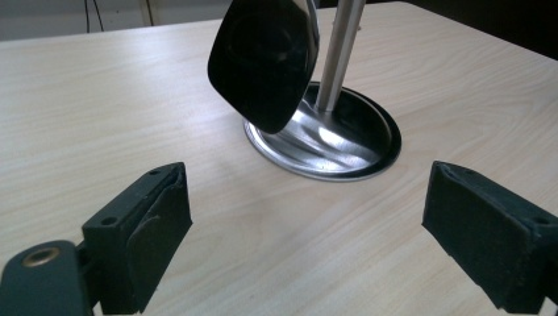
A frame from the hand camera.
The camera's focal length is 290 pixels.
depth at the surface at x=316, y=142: 9.6 inches
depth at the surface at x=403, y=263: 7.1 inches
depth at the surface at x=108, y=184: 7.8 inches
